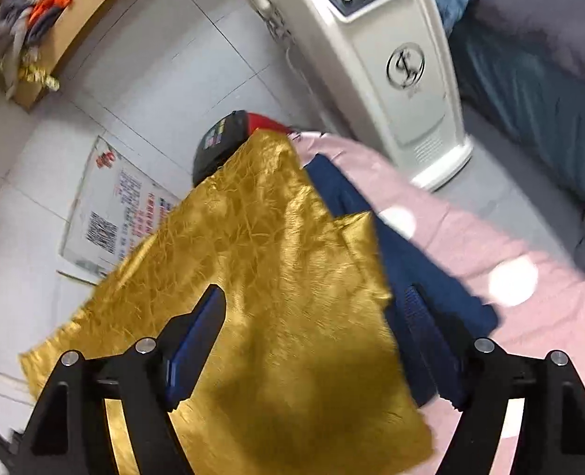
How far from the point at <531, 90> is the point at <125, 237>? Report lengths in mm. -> Roughly 1523 millimetres.
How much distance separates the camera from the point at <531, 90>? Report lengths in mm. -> I'd estimate 585 millimetres.
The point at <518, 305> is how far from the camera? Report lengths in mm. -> The point at <518, 305> sits about 275 millimetres away.
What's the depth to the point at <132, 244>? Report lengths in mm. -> About 979 millimetres.
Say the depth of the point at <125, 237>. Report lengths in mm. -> Close to 960 millimetres.
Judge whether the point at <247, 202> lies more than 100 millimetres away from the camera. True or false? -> True
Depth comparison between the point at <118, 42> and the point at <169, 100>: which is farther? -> The point at <169, 100> sits farther back.
